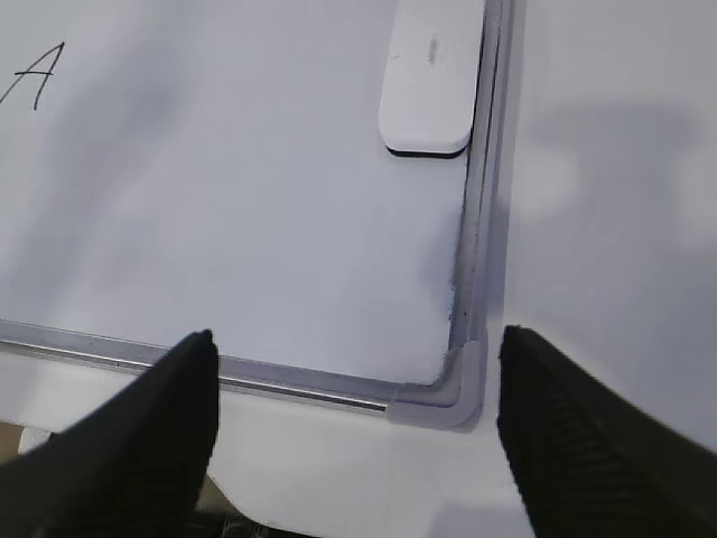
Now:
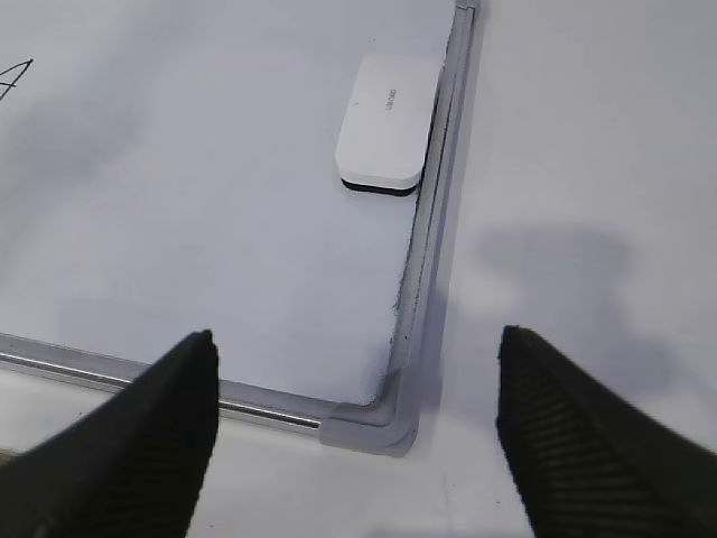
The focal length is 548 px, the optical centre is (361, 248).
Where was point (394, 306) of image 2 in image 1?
[451, 281]
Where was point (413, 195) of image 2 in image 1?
[463, 156]
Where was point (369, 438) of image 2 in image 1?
[436, 419]
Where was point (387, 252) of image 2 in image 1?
[439, 223]
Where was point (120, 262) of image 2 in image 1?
[179, 254]
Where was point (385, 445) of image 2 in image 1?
[453, 425]
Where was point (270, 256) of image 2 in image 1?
[322, 236]
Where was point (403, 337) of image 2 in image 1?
[463, 314]
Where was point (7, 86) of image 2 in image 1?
[44, 75]
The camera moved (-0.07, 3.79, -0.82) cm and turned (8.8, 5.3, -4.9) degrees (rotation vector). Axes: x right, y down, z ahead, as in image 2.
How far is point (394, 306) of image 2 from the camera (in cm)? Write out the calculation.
In image 1: (451, 281)
Lens distortion: small
With the camera's turn undone = (451, 281) rotated by (-8.8, -5.3, 4.9) degrees = (394, 372)
Shift in y = 372 - 306 = 66 px
Pixels from centre = 372 - 248 = 124 px
Depth = (focal length * move down - pixels from centre * move ahead) / shift = (548 * 3.79 - 124 * (-0.82)) / 66 = (2076.92 - (-101.68)) / 66 = 2178.6 / 66 = 33.0 cm
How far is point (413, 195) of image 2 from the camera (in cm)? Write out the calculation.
In image 1: (463, 156)
Lens distortion: small
With the camera's turn undone = (463, 156) rotated by (-8.8, -5.3, 4.9) degrees = (414, 248)
Shift in y = 248 - 195 = 53 px
Pixels from centre = 248 - 248 = 0 px
Depth = (focal length * move down - pixels from centre * move ahead) / shift = (548 * 3.79 - 0 * (-0.82)) / 53 = (2076.92 - 0) / 53 = 2076.92 / 53 = 39.2 cm
